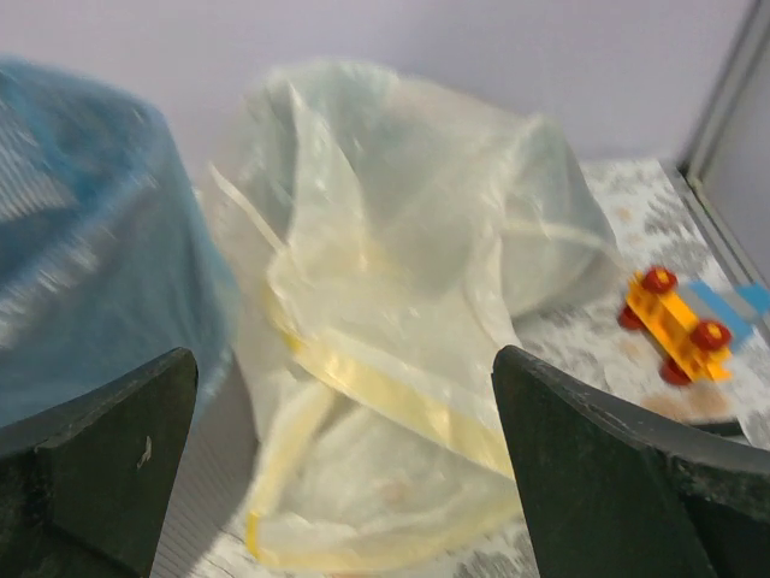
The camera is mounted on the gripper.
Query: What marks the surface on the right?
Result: Dark, blotchy patches
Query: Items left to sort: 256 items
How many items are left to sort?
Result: There are 256 items left to sort.
Query: Determine the left-right offset of the pale bag near (x=409, y=277) from the fingertips. I need it in mm. Use signs: + is right.
Result: 56
Query: For the next grasp on the orange toy near (x=680, y=325), shift left or shift right?
Result: right
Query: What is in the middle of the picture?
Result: It is a crumpled, translucent plastic bag.
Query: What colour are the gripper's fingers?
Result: The gripper's fingers are black.
